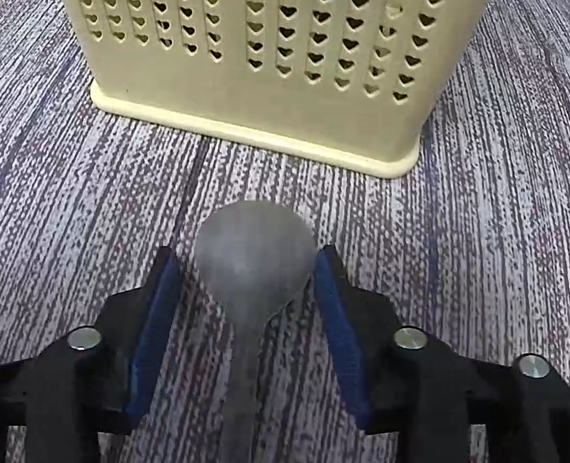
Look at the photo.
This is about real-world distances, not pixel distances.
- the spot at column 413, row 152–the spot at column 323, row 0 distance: 2.9 in.
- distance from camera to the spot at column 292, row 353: 4.8 in.
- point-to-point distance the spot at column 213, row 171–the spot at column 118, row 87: 2.0 in.
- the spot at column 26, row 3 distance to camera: 7.3 in.
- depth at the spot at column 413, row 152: 5.9 in.
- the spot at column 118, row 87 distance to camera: 5.7 in.
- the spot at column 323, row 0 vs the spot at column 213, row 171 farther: The spot at column 213, row 171.
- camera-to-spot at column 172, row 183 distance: 5.6 in.
